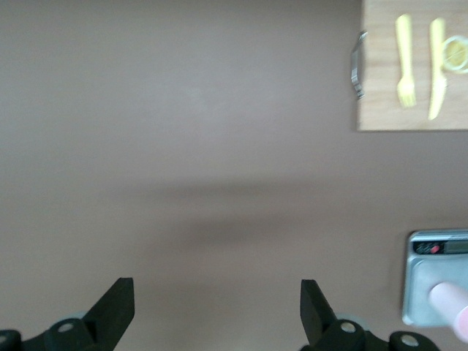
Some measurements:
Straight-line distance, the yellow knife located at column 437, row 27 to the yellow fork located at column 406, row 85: 114 millimetres.
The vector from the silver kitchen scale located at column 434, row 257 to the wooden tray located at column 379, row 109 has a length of 315 millimetres.
